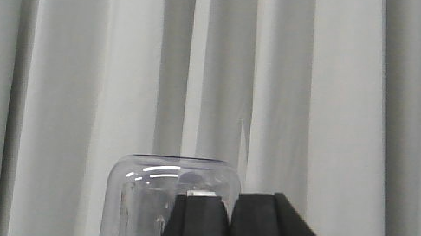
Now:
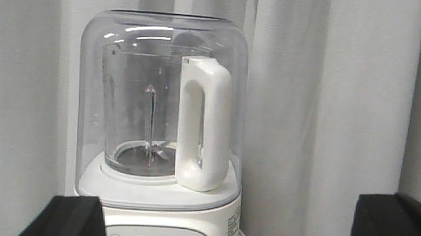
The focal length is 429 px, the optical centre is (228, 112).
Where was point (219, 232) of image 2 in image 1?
out of view
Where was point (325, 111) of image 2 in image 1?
out of view
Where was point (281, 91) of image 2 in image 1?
hidden
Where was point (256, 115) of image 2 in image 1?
out of view
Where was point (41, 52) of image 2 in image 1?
[66, 190]
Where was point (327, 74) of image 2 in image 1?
[310, 208]
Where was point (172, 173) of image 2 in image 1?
out of view
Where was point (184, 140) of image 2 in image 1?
out of view
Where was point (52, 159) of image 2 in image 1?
out of view
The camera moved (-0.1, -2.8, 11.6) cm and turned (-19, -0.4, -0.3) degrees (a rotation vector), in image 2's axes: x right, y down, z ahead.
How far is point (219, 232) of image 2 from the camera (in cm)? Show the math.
Match in image 1: out of view, so can't triangulate
Depth ≈ 47.4 cm
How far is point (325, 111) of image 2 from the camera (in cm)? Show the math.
Match in image 1: out of view, so can't triangulate
Depth ≈ 65.3 cm
